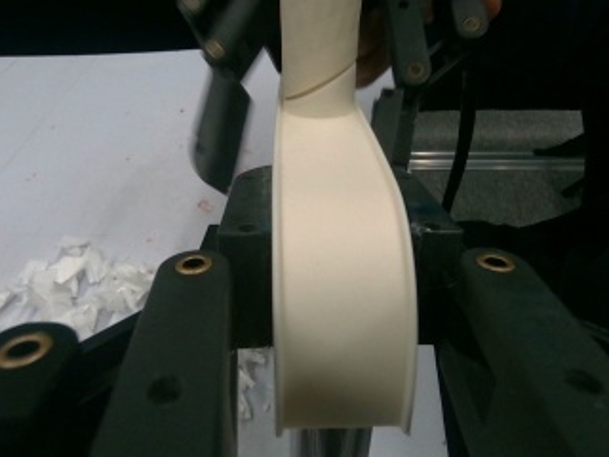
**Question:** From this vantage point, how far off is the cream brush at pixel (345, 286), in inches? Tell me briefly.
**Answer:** The depth of the cream brush at pixel (345, 286) is 2.9 inches.

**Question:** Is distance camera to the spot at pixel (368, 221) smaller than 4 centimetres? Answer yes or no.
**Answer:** No

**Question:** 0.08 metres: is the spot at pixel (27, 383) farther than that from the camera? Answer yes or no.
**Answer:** No

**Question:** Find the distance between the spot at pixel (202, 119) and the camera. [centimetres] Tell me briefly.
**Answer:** The depth of the spot at pixel (202, 119) is 15.5 centimetres.

